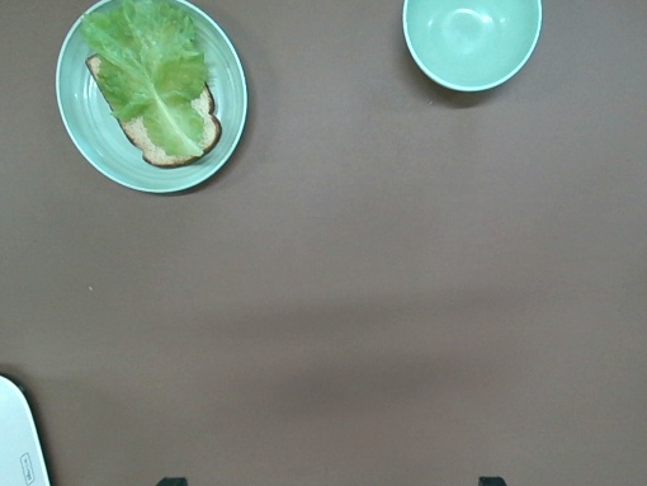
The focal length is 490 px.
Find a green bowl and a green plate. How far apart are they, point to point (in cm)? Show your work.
Green bowl: pixel (470, 39), depth ≈ 51.4 cm
Green plate: pixel (91, 126), depth ≈ 52.7 cm
Offset in the image plane ≈ 41.5 cm
Depth offset = 52.7 - 51.4 = 1.3 cm
Straight-line distance = sqrt(offset in the image plane^2 + depth offset^2) = sqrt(41.5^2 + 1.3^2) = 41.5 cm
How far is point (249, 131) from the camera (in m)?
0.540
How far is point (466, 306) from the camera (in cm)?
58.1
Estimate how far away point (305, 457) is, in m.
0.621
